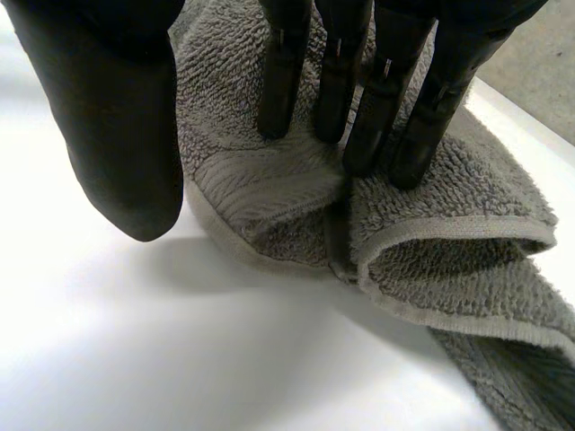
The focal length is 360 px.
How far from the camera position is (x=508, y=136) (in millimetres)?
545

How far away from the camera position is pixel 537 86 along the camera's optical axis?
0.64m

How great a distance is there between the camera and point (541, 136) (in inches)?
22.60

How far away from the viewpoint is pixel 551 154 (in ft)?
1.75

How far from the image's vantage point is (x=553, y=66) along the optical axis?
24.41 inches

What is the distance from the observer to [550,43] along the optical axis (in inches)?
24.54

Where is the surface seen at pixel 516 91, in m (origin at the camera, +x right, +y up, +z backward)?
(0.444, 0.233, -0.672)

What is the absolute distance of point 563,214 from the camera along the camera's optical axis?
1.439 feet

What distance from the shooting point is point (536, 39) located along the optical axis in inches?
25.24

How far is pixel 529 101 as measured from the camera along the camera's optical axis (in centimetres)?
65.3
